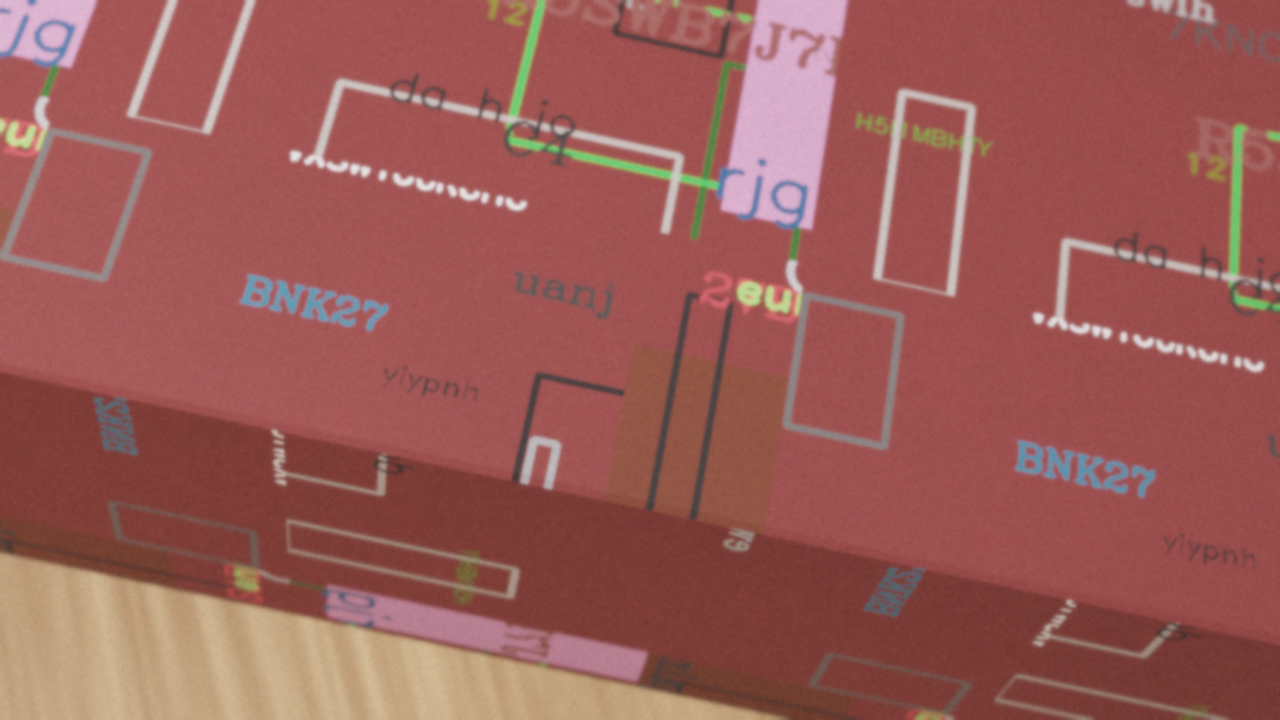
How far off is the point at (831,281) from whoever took this picture?
A: 10.3 inches
B: 3.4 inches
C: 5.9 inches
D: 2.0 inches
A: 10.3 inches

Range to the point at (727,127)?
A: 10.7 inches
B: 45.1 inches
C: 21.9 inches
A: 10.7 inches

How far back from the lens is the point at (601,100)?
A: 7.0 inches
B: 10.7 inches
B: 10.7 inches

Say the depth of the point at (134,657).
A: 18.3 inches
B: 11.4 inches
C: 7.1 inches
D: 4.4 inches
B: 11.4 inches

If I'm looking through this camera, how far away is the point at (1098,256)?
A: 2.5 inches
B: 5.2 inches
C: 10.6 inches
C: 10.6 inches

From this vantage point, how far off is the point at (107,214)?
A: 10.0 inches
B: 5.7 inches
A: 10.0 inches

